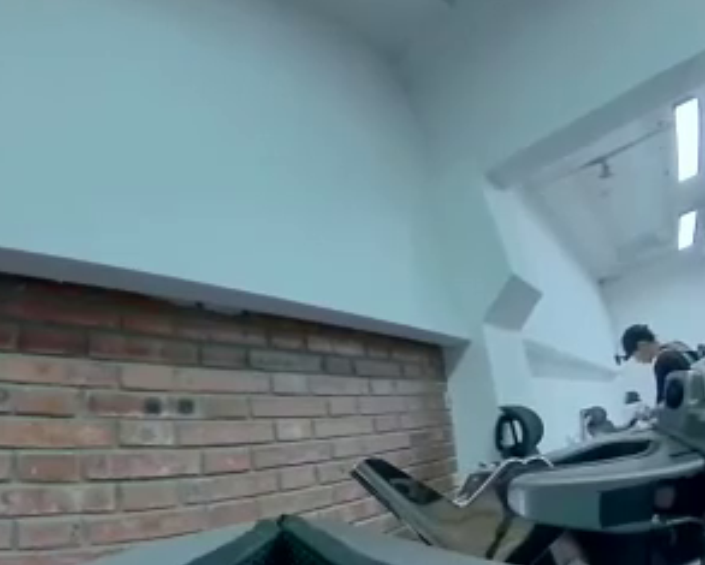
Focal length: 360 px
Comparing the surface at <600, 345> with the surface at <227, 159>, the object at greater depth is the surface at <600, 345>.
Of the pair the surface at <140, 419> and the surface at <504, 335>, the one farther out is the surface at <504, 335>.
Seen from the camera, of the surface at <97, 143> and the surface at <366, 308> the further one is the surface at <366, 308>.
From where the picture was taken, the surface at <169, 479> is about 55.7cm away.
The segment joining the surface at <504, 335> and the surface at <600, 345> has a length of 323.0cm.
